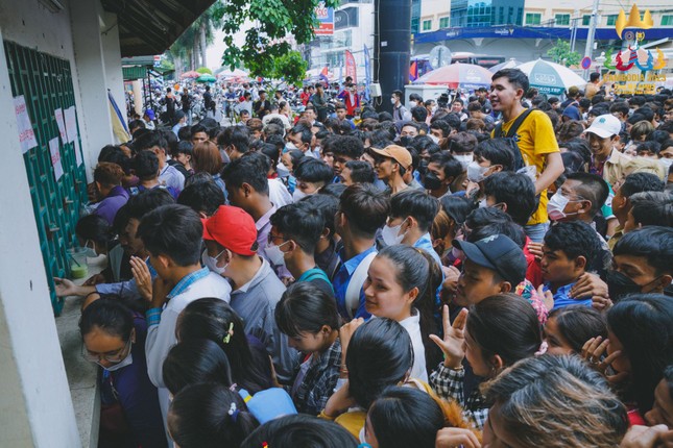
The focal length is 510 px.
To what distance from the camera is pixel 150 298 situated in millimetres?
2838

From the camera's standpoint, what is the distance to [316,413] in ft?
7.80

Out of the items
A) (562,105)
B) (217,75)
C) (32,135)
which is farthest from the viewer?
(217,75)

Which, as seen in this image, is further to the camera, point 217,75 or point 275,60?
point 217,75

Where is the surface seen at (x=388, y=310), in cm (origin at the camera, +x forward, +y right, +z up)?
(253, 26, -43)

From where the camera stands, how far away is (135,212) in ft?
11.3

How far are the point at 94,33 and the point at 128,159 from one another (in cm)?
217

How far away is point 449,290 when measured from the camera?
10.1 ft

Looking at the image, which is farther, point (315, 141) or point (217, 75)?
point (217, 75)

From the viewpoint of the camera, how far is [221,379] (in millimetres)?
2033

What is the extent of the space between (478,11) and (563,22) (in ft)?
33.9

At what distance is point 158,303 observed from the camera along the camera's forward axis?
8.96 ft

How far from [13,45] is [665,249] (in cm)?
421

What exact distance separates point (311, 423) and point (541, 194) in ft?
11.1

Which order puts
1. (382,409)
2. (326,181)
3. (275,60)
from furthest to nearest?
(275,60) → (326,181) → (382,409)

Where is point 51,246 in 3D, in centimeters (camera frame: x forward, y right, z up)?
(388, -217, -17)

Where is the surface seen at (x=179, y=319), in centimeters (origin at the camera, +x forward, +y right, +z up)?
(225, -69, -42)

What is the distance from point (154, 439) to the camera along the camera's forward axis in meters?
2.78

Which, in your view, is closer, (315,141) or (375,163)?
(375,163)

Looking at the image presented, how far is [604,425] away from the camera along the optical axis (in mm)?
1287

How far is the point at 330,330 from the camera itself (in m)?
2.42

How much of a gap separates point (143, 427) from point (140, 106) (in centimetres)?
2749

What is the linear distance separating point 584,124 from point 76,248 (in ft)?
28.6
